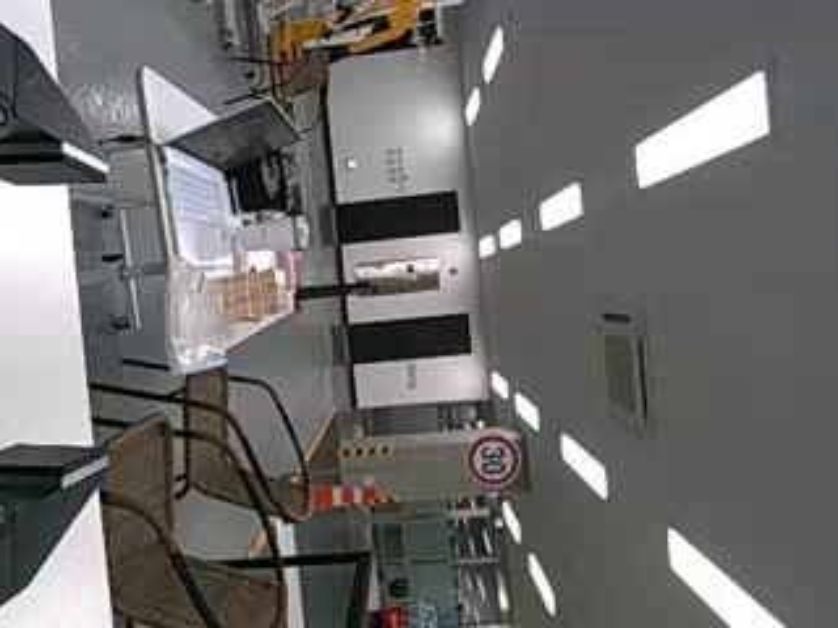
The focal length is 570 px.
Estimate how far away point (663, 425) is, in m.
3.600
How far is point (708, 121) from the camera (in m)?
2.723
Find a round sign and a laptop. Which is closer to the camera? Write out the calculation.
Round sign: pixel (496, 453), depth ≈ 477.1 cm
Laptop: pixel (202, 155), depth ≈ 125.8 cm
Compare the depths: 125.8 < 477.1
Closer to the camera: laptop
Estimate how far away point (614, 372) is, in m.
4.289
